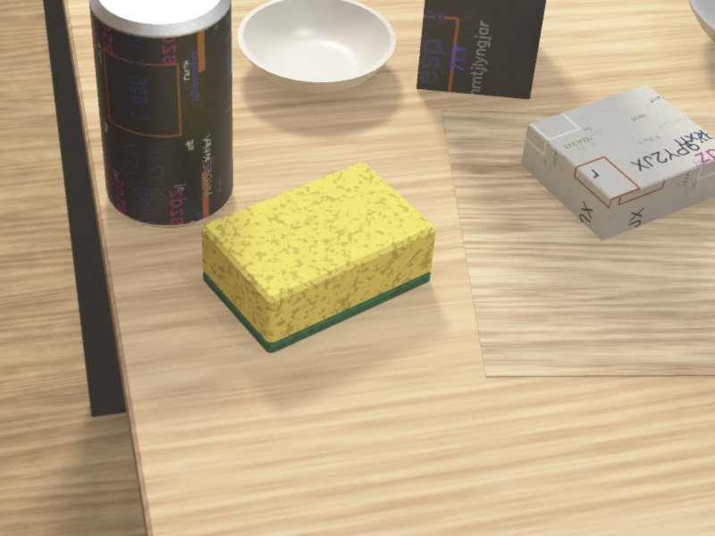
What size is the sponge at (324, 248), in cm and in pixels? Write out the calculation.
Real size ≈ 10.3 cm
Edges: (219, 297), (413, 208)
Apparent size = √((413 − 219)² + (297 − 208)²) = 213 px
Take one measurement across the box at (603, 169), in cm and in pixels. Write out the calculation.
Real size ≈ 9.1 cm
Edges: (546, 189), (707, 133)
Apparent size = √((707 − 546)² + (189 − 133)²) = 170 px
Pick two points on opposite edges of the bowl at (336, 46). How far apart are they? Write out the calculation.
Real size ≈ 8.8 cm
Edges: (240, 46), (394, 46)
Apparent size = 394 − 240 = 154 px
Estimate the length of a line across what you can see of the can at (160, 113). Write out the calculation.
Real size ≈ 6.4 cm
Edges: (99, 114), (232, 112)
Apparent size = √((232 − 99)² + (114 − 112)²) = 133 px
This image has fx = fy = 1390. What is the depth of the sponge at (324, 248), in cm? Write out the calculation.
Depth = focal length × real size / apparent size = 1390 × 10.3 / 213 = 67.2 cm
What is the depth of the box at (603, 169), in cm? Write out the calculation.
Depth = focal length × real size / apparent size = 1390 × 9.1 / 170 = 74.4 cm
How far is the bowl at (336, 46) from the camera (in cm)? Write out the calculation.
Depth = focal length × real size / apparent size = 1390 × 8.8 / 154 = 79.4 cm
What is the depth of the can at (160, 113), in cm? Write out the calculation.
Depth = focal length × real size / apparent size = 1390 × 6.4 / 133 = 66.9 cm
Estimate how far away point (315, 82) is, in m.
0.769
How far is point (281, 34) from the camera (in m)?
0.829
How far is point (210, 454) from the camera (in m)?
0.600
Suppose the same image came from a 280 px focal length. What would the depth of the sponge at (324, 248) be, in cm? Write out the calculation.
Depth = focal length × real size / apparent size = 280 × 10.3 / 213 = 13.5 cm
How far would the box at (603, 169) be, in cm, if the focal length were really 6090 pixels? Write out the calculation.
Depth = focal length × real size / apparent size = 6090 × 9.1 / 170 = 326.0 cm
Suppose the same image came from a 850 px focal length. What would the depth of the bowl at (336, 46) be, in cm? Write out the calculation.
Depth = focal length × real size / apparent size = 850 × 8.8 / 154 = 48.6 cm
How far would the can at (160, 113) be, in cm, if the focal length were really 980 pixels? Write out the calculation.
Depth = focal length × real size / apparent size = 980 × 6.4 / 133 = 47.2 cm
